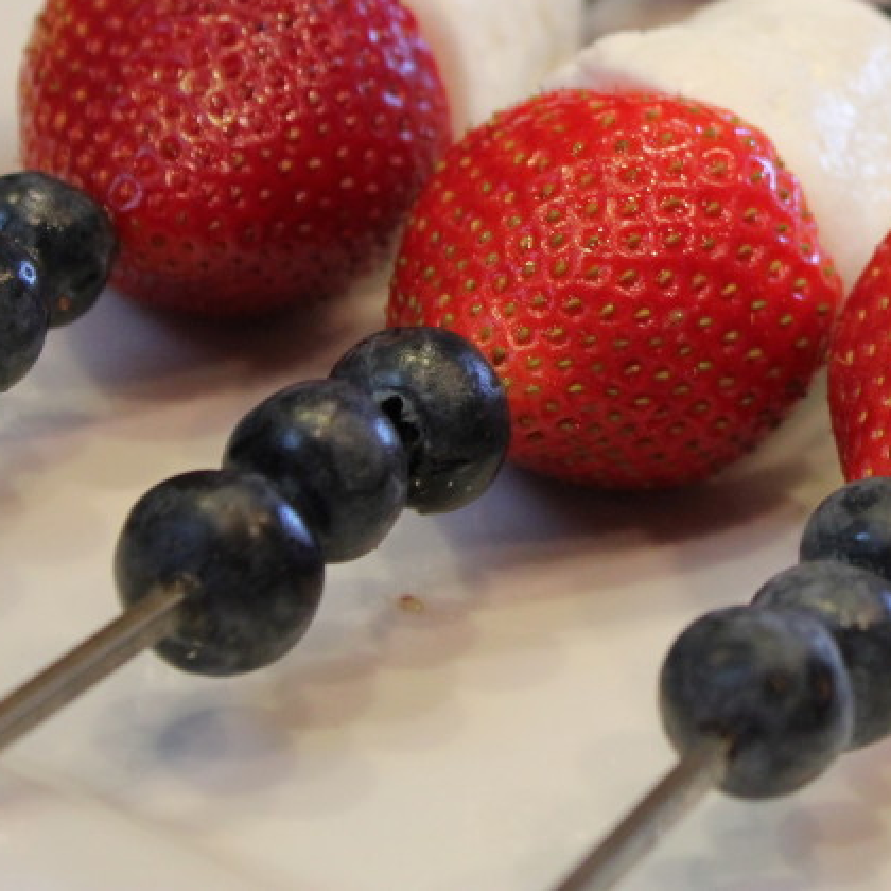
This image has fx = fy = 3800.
[INFO] Euclidean the metal skewer stick at (13, 715)–the dark blue blueberry at (223, 567): 18 mm
[INFO] camera depth of point (824, 329): 296 mm
[INFO] the dark blue blueberry at (223, 567) depth from viewpoint: 258 mm
[INFO] farther object (the white marshmallow at (802, 96) | the metal skewer stick at (13, 715)): the white marshmallow
[INFO] depth reading for point (575, 418): 286 mm
